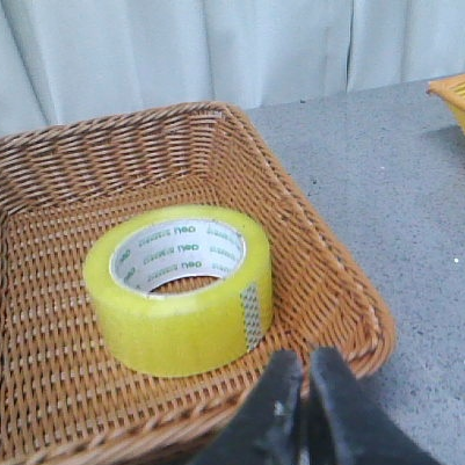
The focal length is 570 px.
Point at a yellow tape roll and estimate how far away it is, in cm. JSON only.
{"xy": [165, 335], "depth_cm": 31.0}
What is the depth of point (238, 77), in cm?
66.5
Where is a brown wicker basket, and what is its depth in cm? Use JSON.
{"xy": [41, 418], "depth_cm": 31.7}
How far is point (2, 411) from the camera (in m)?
0.320
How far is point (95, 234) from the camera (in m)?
0.450
